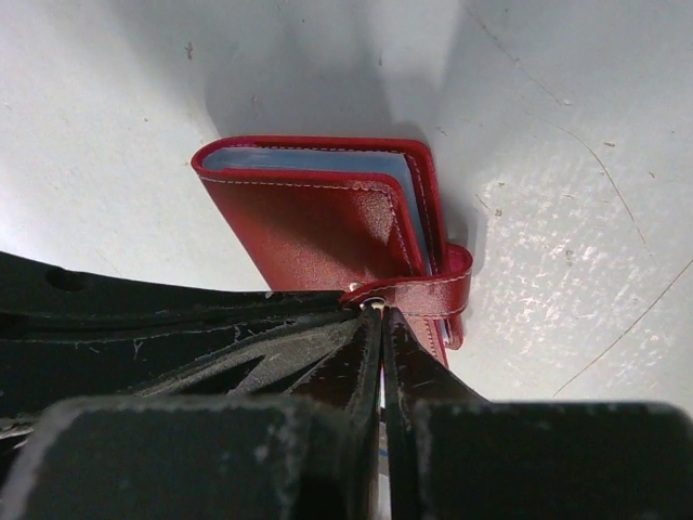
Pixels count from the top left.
Which is further off, the point at (583, 447) or the point at (684, 34)?
The point at (684, 34).
Which sits in front relative to the camera, the point at (462, 224) or the point at (602, 52)?
The point at (602, 52).
I'd like the distance from the camera to the point at (371, 263). [cm]
14.4 centimetres.
If I'm looking through this camera, how far away is the point at (245, 119) (cm)?
15.0 centimetres.
How far is the point at (422, 327) from me, looking through this camera (cm)?
16.0 centimetres.
